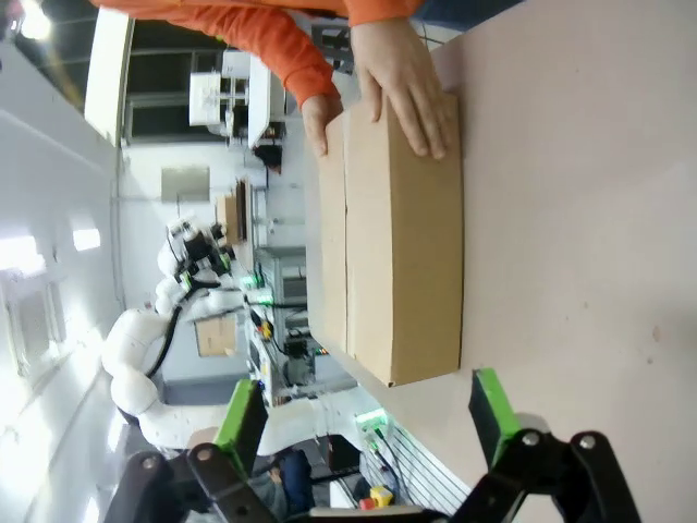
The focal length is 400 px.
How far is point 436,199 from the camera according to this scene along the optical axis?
18.68 inches

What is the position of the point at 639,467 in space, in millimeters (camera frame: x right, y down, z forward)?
(259, 168, 244)

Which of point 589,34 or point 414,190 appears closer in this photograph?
point 589,34

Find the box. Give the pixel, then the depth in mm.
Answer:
[399, 234], 467 mm

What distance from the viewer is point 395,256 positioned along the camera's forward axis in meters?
0.47

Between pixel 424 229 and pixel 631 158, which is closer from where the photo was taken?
pixel 631 158

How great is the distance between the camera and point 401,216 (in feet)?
1.52

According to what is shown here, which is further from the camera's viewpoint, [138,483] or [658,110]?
[658,110]

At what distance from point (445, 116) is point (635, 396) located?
0.36 metres

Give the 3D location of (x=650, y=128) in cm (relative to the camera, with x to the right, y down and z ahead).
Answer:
(23.7, -11.2, 22.3)

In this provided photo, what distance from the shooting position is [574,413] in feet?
1.09

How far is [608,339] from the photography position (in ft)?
0.96

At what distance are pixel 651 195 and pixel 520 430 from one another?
0.26 m

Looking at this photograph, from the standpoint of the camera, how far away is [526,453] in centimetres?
9.2

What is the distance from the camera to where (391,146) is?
44.8 centimetres

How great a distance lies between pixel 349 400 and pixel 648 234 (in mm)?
881

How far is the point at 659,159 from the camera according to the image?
0.22 metres

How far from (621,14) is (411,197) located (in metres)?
0.32
